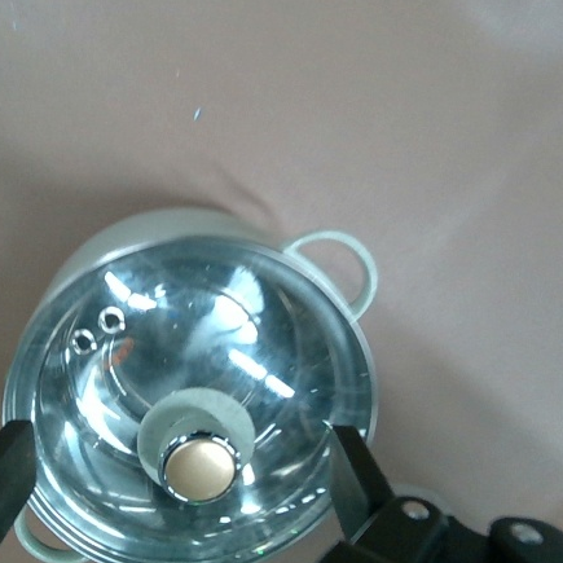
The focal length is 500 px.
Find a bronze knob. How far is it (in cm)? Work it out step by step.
Position in the image: (199, 466)
Edges: (166, 482), (234, 455)
Size in the image = √((234 - 166)² + (482 - 455)²) = 73 px
Physical size ≈ 3.8 cm
Depth = focal length × physical size / size in the image = 500 × 3.8 / 73 = 26.0 cm
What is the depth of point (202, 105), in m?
0.41
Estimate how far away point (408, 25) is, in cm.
41.6
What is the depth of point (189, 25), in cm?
39.7
